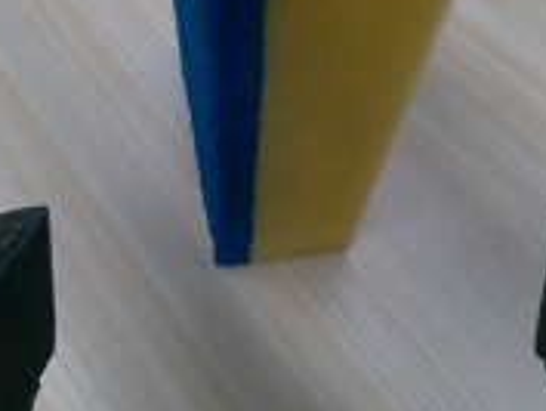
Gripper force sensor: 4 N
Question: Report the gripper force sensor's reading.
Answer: The gripper force sensor reads 4 N.

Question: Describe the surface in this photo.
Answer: It is a pale surface with a streaky, wood-like grain.

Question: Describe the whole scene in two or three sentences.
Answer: A two-toned block that looks like a sponge, part blue and part yellow, stands upright on a pale, wood-grained surface. Its top is cut off by the upper edge of the photo. Dark gripper fingers are partly visible at the left and right edges.

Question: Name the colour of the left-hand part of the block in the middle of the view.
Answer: Blue

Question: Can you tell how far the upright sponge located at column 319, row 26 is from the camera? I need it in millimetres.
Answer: Roughly 85 millimetres.

